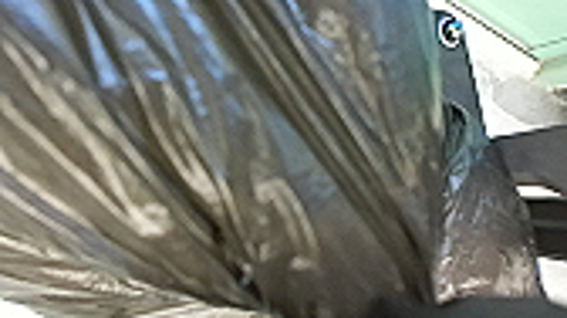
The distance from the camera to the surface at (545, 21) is 102 centimeters.
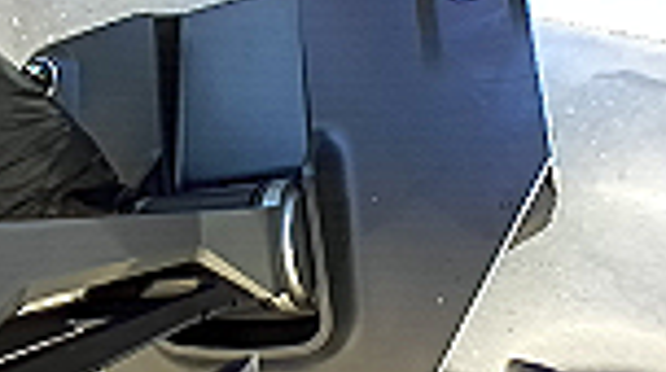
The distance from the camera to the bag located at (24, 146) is 28 centimeters.
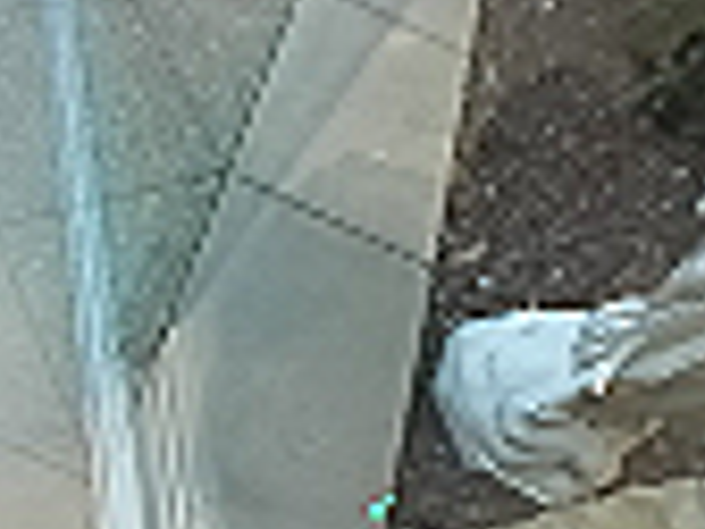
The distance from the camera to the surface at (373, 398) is 142 centimeters.
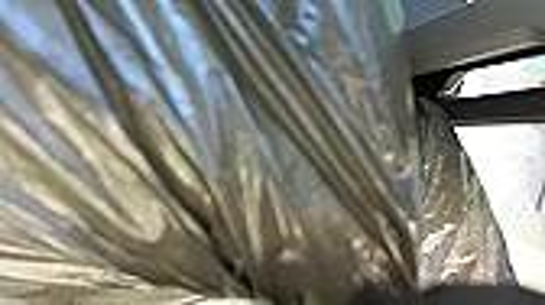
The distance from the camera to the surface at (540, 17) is 18 centimeters.
